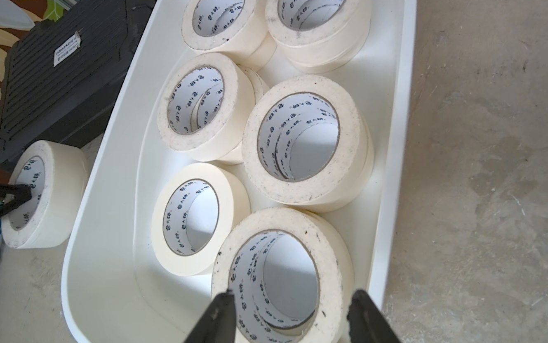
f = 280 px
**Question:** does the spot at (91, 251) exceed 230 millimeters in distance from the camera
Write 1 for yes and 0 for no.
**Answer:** 1

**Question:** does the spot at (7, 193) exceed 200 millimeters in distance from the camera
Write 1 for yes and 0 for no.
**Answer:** 1

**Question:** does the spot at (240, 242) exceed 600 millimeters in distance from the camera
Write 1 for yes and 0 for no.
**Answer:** 0

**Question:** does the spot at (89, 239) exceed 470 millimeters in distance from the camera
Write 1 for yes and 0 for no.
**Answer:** 0

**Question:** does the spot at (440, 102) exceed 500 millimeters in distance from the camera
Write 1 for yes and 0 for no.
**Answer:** 0

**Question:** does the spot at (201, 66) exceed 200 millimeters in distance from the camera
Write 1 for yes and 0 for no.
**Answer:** 1

